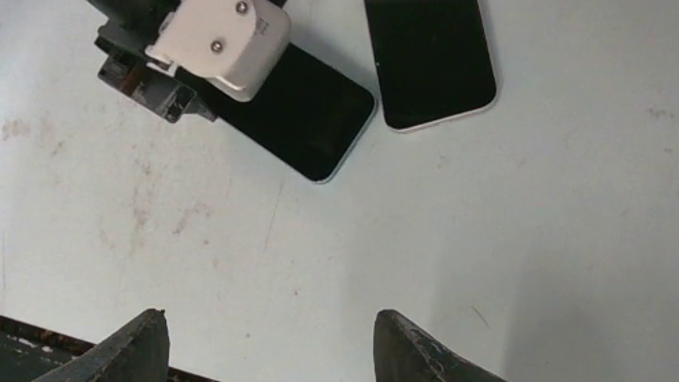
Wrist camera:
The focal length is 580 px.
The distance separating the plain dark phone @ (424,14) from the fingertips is 299 millimetres.
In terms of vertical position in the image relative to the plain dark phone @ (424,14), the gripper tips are further down.
